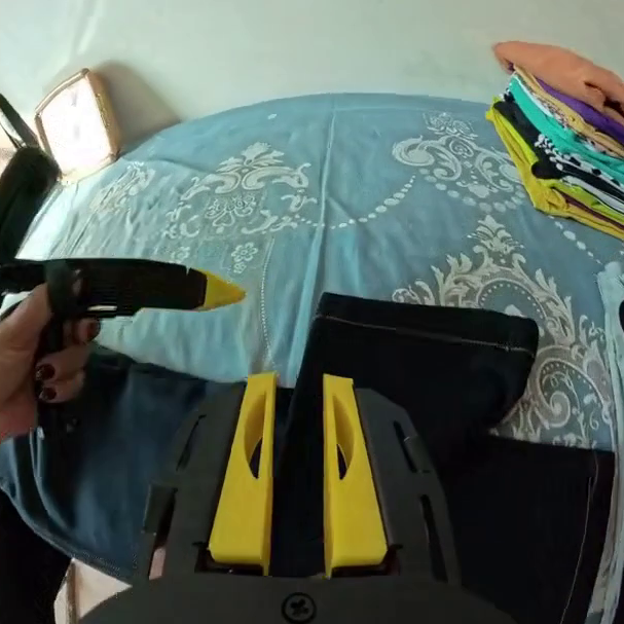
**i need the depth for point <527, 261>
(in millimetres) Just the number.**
304

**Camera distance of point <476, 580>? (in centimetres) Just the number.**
14.0

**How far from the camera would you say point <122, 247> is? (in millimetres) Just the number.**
474

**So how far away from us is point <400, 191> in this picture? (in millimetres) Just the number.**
398

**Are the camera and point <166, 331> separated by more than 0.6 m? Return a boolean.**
False

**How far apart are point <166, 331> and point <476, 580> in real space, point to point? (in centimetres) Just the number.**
42.2

